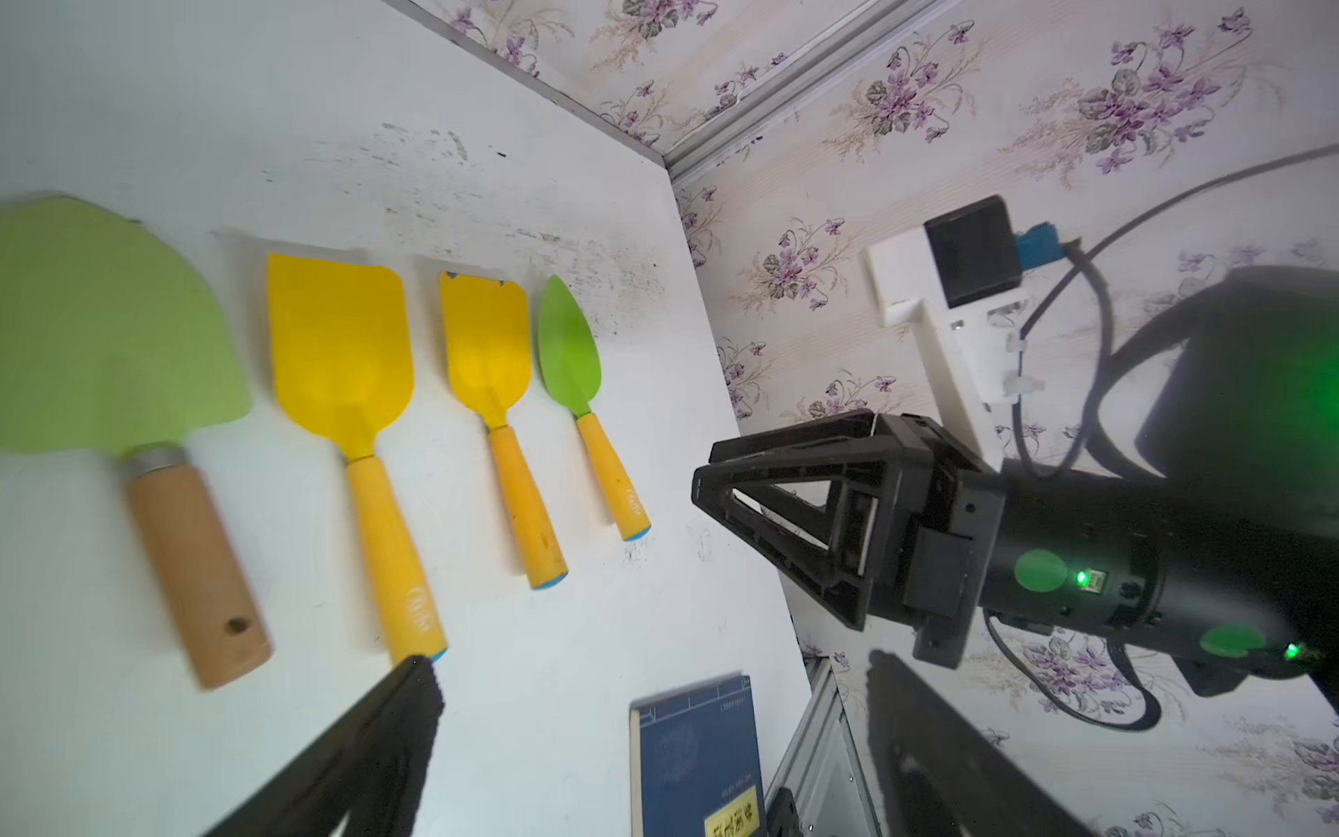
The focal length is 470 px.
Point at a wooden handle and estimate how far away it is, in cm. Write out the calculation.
Location: (206, 591)
Opposite edges: (157, 469), (240, 676)
Span in the image = sqrt((240 - 157)^2 + (676 - 469)^2) = 223 px
Actual span ≈ 8.2 cm
Distance from the camera = focal length * actual span / span in the image = 470 * 8.2 / 223 = 17.3 cm
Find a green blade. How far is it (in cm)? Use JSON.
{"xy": [569, 356], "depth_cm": 40.1}
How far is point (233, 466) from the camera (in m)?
0.213
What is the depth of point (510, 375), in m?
0.341
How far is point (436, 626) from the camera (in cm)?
23.7
